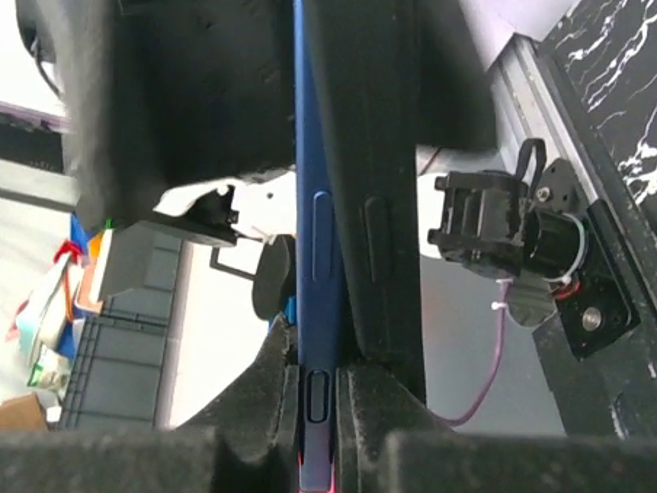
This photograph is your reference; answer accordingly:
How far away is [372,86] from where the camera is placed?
0.086m

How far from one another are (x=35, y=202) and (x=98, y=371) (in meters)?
1.207

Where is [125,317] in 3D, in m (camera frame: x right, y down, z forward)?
(-0.866, 0.304, 2.426)

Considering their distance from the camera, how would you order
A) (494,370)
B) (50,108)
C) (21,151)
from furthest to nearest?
(21,151) > (50,108) > (494,370)

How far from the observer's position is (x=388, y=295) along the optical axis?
10.0 centimetres

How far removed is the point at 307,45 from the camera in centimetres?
8.4

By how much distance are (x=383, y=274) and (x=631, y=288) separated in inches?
17.38

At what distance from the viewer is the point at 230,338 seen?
102.73 inches

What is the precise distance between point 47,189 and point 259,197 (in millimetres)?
2922

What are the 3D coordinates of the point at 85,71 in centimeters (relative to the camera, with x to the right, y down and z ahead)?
(-4.3, -3.1, 10.0)

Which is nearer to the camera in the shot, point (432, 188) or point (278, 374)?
point (278, 374)

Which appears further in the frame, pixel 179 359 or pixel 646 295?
pixel 179 359

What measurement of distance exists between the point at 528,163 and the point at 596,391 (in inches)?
9.90

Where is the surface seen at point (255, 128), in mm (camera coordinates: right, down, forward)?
(-20, -32, 158)

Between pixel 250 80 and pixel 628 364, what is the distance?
0.422 m

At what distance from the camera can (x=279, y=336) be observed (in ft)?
0.406

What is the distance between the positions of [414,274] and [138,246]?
999mm

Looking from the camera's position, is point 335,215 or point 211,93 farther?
point 211,93

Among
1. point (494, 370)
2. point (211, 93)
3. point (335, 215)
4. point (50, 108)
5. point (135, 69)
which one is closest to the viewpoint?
point (335, 215)

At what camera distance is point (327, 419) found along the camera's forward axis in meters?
0.099

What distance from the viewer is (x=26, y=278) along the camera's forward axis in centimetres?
268.1

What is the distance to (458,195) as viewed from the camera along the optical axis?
0.470 m

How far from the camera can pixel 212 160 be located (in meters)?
0.157
